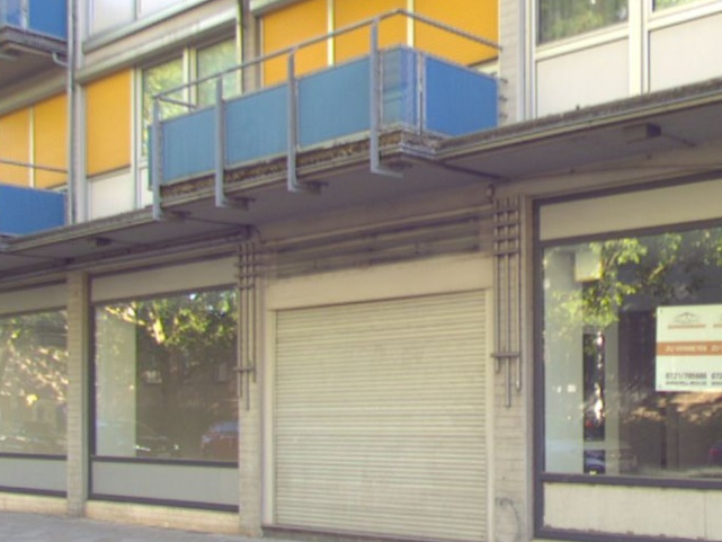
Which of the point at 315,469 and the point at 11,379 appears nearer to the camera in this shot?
the point at 315,469

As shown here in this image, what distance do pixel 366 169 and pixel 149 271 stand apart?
5648 millimetres

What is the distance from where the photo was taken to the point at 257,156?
11192 mm

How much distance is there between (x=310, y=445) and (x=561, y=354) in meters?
3.38

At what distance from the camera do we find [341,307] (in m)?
12.4

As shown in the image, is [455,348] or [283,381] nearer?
[455,348]

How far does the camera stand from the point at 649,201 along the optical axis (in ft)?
31.4

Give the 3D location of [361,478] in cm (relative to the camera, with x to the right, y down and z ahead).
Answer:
(0, 215, 1190)

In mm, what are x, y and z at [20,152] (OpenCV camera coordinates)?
(-5073, -1684, 17921)

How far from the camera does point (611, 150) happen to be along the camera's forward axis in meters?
9.44

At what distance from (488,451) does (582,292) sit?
1.76 metres

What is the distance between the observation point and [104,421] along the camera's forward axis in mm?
16224

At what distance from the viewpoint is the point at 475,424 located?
10781mm

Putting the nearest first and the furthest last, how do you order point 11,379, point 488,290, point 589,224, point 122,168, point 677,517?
1. point 677,517
2. point 589,224
3. point 488,290
4. point 122,168
5. point 11,379

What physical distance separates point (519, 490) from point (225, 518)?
15.5ft

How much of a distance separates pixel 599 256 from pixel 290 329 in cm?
416

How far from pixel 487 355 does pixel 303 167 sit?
7.96 ft

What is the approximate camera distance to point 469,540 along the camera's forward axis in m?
10.7

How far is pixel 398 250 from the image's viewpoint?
11.7 meters

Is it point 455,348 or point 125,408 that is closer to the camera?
point 455,348

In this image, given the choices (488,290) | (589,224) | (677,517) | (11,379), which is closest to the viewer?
(677,517)

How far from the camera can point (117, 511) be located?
15344 mm

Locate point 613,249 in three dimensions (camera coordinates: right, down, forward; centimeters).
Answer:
(237, -20, 1042)
